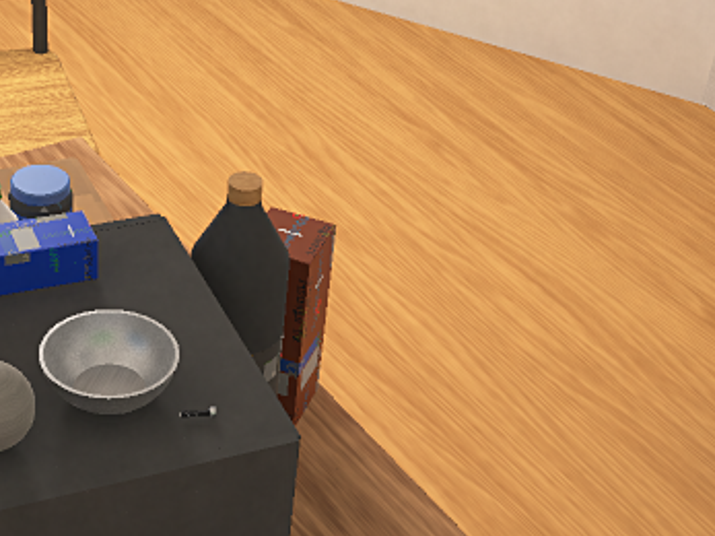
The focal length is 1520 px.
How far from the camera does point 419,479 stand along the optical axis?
2.670 m

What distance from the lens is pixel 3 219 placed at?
1.549m

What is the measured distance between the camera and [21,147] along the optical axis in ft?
8.409

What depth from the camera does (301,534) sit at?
139.4 centimetres

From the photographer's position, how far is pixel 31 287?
4.062ft

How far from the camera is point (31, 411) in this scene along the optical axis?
3.494 ft

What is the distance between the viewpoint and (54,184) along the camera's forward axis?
5.399ft

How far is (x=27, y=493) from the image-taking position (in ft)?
3.445
